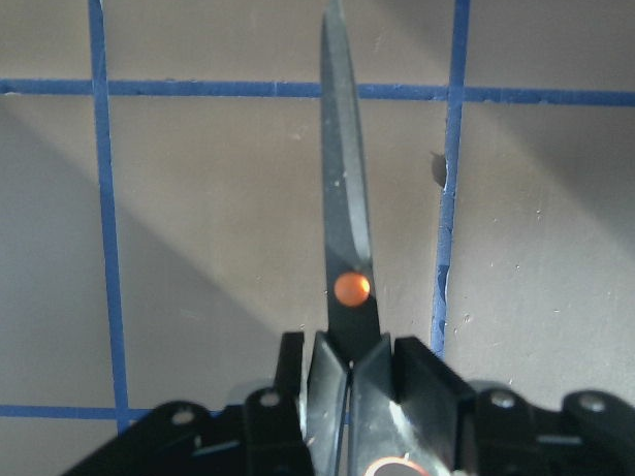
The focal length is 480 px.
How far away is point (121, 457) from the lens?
90 millimetres

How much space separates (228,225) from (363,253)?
0.21 m

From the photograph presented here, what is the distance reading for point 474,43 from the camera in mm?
309

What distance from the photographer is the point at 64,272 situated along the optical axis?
338 mm

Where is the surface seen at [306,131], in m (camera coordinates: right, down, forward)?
(-0.007, -0.070, 0.319)

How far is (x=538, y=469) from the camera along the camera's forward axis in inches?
3.27

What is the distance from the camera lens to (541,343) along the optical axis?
0.34m

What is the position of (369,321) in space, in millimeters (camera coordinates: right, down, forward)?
(15, 24, 140)

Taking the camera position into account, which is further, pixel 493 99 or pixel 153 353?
pixel 153 353

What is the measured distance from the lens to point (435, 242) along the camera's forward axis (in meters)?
0.33

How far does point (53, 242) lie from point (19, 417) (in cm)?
14.0

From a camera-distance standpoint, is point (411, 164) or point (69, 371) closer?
point (411, 164)

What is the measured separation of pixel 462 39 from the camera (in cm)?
30.9

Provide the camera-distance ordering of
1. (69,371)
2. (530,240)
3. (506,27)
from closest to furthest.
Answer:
(506,27)
(530,240)
(69,371)

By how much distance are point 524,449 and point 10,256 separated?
1.163ft

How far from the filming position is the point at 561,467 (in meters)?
0.10

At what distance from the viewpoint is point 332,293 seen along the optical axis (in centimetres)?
14.1

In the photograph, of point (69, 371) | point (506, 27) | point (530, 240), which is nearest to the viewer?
point (506, 27)

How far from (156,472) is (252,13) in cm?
28.4

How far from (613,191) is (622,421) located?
274mm

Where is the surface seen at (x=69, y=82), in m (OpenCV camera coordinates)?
(-0.163, -0.102, 0.318)

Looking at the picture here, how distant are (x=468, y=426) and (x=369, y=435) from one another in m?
0.04

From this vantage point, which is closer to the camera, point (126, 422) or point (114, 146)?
point (114, 146)
